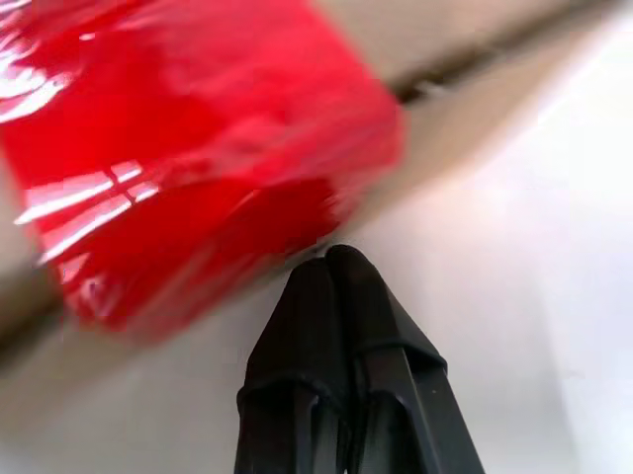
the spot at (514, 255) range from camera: 4.3 in.
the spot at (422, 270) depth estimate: 4.1 in.
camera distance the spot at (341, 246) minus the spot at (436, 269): -0.8 in.
